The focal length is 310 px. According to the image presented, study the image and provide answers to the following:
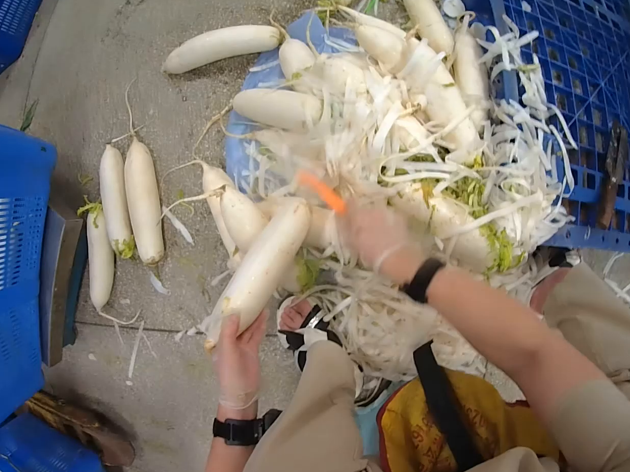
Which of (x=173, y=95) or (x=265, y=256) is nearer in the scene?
(x=265, y=256)

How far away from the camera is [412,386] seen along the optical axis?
393mm

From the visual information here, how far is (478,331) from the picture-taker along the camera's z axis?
0.287 metres

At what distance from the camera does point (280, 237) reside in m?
0.425

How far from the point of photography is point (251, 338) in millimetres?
421

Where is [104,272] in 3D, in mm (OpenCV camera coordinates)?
(-468, 70, 575)

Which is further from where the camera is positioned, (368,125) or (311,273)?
(311,273)

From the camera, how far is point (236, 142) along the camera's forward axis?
0.536 meters

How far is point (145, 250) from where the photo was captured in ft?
1.814

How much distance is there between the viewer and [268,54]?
0.556 m

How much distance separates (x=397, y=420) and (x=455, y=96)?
494mm

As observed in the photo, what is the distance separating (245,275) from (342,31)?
0.488m

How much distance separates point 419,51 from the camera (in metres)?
0.395

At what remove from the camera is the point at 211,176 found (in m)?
0.541

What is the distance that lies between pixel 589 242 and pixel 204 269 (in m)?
0.753

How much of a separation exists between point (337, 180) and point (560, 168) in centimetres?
38.3

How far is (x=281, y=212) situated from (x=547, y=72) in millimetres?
537

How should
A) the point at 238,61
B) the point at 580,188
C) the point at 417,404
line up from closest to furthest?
the point at 417,404, the point at 580,188, the point at 238,61

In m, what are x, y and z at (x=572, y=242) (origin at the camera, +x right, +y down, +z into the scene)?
(0.447, 0.000, 0.411)

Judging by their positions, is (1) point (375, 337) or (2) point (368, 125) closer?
(2) point (368, 125)

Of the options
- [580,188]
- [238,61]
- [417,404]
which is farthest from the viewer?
[238,61]

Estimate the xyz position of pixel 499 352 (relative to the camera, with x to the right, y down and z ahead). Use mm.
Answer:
(189, 118, 265)

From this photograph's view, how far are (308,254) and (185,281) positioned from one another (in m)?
0.272
